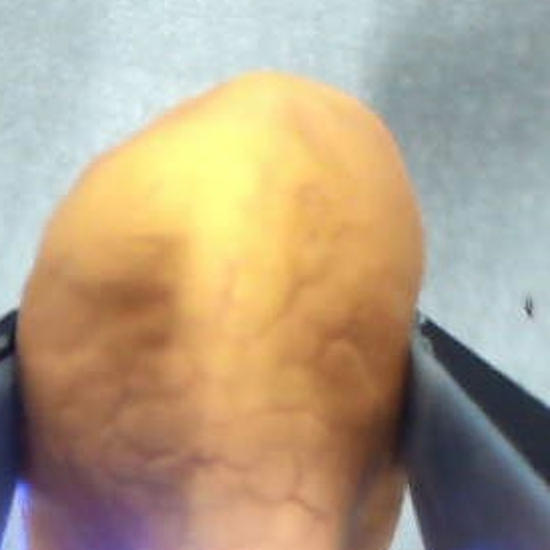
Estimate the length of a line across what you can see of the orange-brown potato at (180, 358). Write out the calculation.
Physical size ≈ 4.8 cm
Opposite edges: (19, 358), (406, 358)
Size in pixels = 406 - 19 = 387 px
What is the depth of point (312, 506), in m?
0.096
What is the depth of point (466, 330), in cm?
28.5
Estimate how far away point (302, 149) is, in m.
0.108
